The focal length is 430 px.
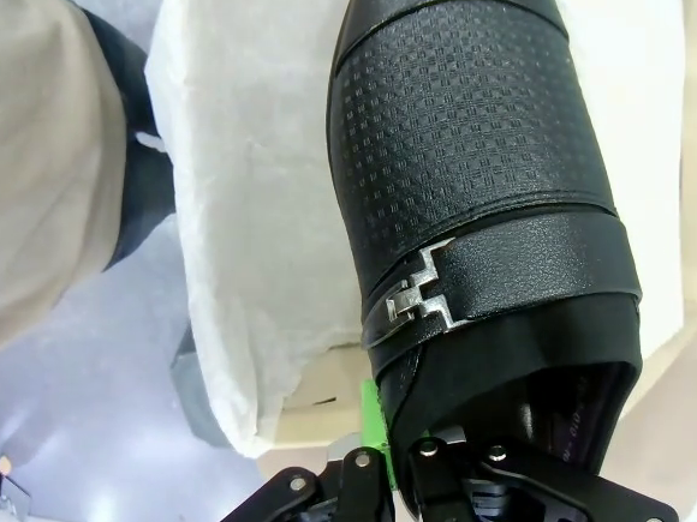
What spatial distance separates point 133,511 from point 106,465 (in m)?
0.269

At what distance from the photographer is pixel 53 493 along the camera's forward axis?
1.468 metres

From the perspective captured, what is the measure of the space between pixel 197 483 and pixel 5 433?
3.150 ft

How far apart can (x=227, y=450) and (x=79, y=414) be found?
60.1 cm

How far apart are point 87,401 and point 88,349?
226 millimetres

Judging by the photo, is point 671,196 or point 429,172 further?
point 671,196

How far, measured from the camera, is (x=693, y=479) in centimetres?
41.6

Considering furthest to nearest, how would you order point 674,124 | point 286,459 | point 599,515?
point 286,459
point 674,124
point 599,515

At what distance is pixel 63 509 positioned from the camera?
1.495 meters

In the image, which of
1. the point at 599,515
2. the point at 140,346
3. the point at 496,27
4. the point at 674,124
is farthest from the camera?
the point at 140,346

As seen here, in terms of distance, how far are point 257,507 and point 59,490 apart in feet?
6.949

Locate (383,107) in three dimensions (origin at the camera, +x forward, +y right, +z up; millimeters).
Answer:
(116, 10, 43)

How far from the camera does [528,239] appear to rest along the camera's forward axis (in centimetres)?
9.6

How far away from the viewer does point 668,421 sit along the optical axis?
1.260 feet

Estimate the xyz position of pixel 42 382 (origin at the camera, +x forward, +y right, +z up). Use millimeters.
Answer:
(1313, -1162, -440)

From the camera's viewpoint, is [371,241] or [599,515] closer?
[599,515]

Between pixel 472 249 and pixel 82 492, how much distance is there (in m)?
2.075

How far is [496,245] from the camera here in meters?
0.098

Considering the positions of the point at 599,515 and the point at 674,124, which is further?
the point at 674,124

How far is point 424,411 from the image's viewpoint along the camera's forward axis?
10.2cm

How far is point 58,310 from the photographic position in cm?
124.2

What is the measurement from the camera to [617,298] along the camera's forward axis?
93mm

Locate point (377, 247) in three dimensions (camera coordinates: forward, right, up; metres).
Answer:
(0.117, 0.008, 0.004)
